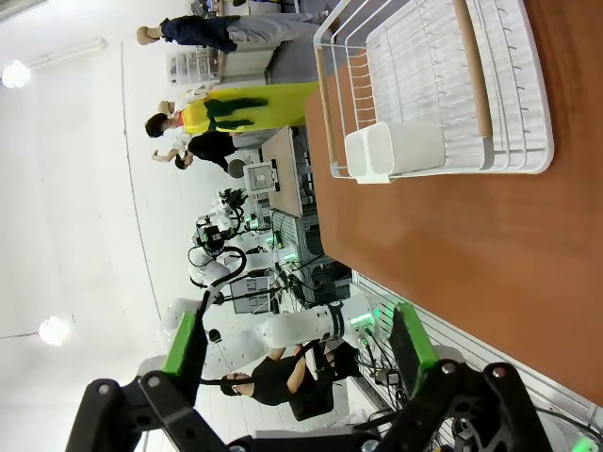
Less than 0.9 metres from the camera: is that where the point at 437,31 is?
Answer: yep
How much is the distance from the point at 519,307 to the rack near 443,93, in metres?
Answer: 0.358 metres
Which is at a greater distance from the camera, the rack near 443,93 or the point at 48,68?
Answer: the point at 48,68
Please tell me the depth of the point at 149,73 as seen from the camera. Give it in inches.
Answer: 186.7 inches
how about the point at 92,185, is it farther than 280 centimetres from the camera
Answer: yep
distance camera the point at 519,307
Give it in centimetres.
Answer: 40.9 centimetres
